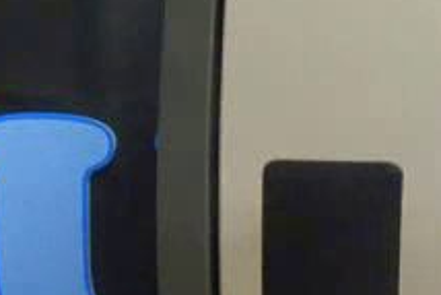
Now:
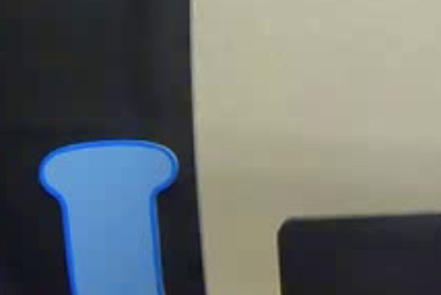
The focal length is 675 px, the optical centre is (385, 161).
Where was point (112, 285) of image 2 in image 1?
[36, 270]
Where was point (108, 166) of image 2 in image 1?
[41, 140]
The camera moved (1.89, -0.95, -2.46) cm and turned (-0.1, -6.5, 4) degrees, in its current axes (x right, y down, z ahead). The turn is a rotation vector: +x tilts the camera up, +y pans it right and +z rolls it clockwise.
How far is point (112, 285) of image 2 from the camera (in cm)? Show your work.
Same point in image 1: (36, 270)
Lens distortion: too large to triangulate
Depth by eye: about 69.4 cm
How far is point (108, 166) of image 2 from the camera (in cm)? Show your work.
Same point in image 1: (41, 140)
Lens distortion: too large to triangulate
Depth by eye: about 69.7 cm
